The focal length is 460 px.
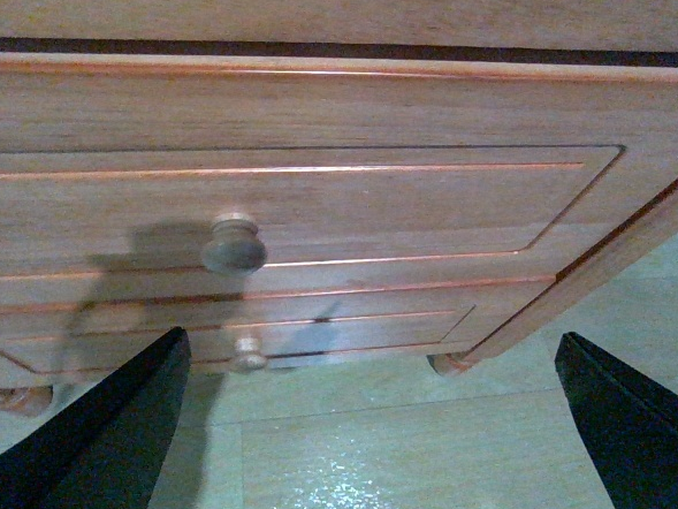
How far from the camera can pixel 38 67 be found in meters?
0.102

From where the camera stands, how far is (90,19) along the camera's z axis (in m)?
0.098

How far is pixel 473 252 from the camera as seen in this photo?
211 millimetres

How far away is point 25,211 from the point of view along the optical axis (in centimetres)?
14.4

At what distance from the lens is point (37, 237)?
0.516 feet

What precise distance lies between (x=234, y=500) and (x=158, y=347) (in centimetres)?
38.1

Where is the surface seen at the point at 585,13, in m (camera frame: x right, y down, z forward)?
(0.061, -0.059, 0.113)

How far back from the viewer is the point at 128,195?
144 millimetres

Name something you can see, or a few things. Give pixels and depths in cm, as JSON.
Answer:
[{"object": "drawer", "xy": [310, 198], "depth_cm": 15.7}]

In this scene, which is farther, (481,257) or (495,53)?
(481,257)

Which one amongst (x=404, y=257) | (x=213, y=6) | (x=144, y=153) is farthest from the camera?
(x=404, y=257)

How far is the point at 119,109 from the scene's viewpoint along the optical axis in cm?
11.4

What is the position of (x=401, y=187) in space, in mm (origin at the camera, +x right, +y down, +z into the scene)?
(21, -23, 159)

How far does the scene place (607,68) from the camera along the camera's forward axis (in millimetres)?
126

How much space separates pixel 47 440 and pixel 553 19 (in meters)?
0.136

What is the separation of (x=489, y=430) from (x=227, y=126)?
438 millimetres

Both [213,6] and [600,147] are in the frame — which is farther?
[600,147]
